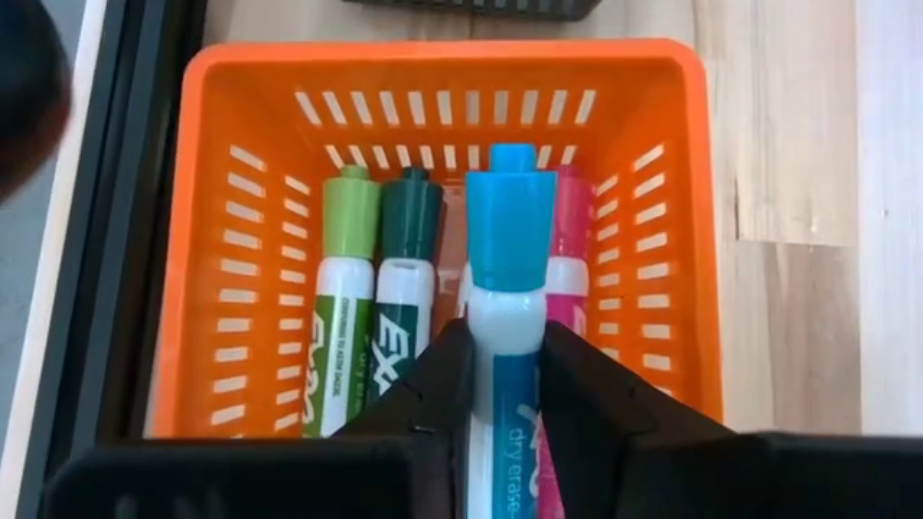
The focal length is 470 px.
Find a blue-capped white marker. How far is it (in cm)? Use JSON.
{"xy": [511, 192], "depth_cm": 8.5}
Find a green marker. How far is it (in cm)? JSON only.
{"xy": [338, 352], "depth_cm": 13.1}
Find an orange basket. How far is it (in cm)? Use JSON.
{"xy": [299, 108], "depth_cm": 12.0}
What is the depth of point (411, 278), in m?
0.134
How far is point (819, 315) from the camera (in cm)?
14.7
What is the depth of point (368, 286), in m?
0.136
